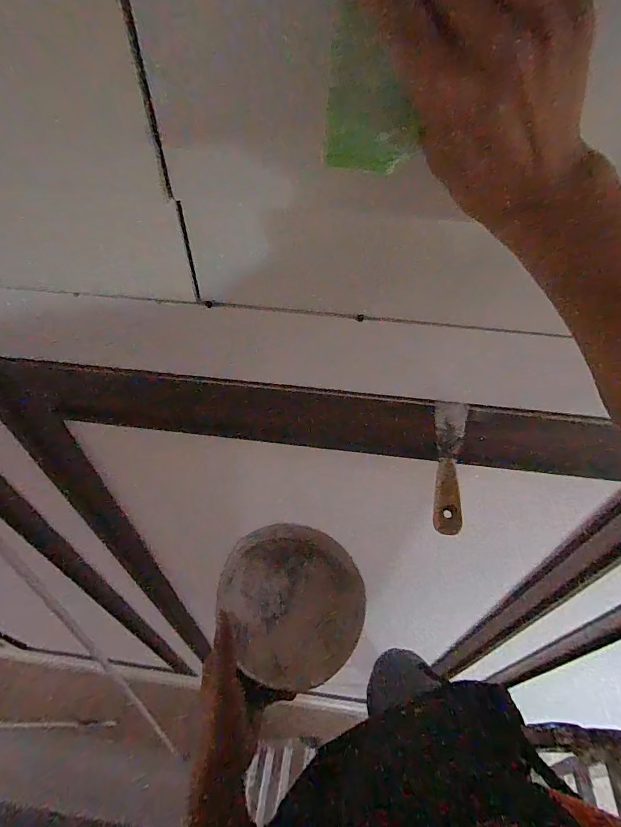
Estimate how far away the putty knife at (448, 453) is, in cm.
42.6
